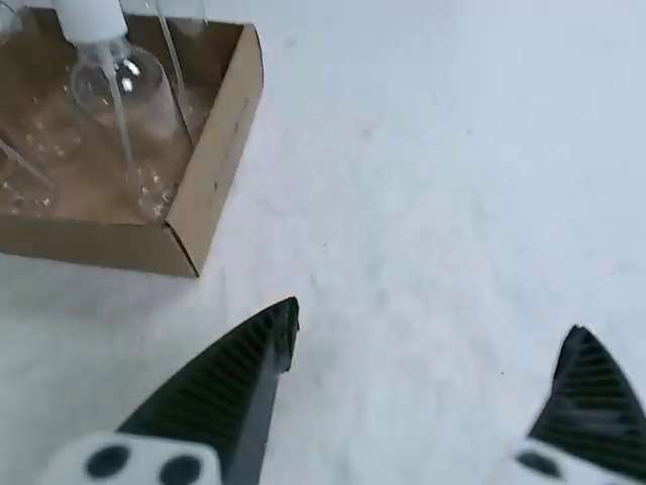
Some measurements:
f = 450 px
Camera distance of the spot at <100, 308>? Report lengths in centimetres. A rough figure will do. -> 23 cm, roughly.
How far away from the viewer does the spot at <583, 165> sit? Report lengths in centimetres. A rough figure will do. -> The spot at <583, 165> sits about 28 cm away.
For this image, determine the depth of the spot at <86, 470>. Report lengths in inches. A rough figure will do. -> The depth is 3 in.
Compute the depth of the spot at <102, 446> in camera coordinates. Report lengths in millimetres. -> Around 73 mm.
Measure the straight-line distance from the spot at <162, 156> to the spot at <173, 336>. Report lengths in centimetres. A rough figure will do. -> That's roughly 11 cm.
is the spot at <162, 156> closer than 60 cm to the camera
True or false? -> true
